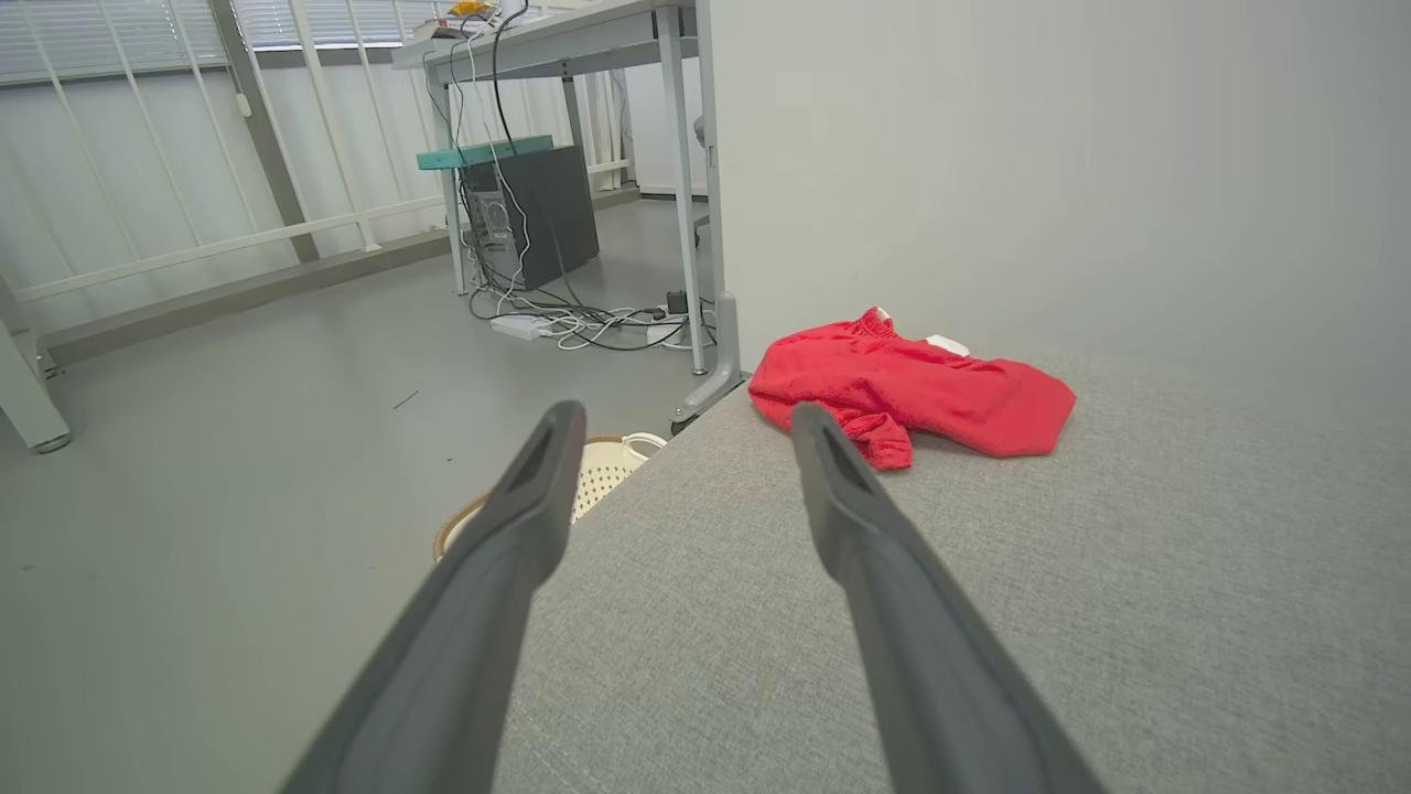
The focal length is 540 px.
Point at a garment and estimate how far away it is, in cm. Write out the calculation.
Position in the image: (915, 386)
Endpoints: (769, 347), (1050, 453)
Size in pixels = √((1050 - 769)² + (453 - 347)²) = 300 px
Physical size ≈ 20.4 cm
Depth = focal length · physical size / size in pixels = 540 · 20.4 / 300 = 36.7 cm
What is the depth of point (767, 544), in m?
0.293
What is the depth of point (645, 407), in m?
1.170
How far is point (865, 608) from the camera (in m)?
0.072
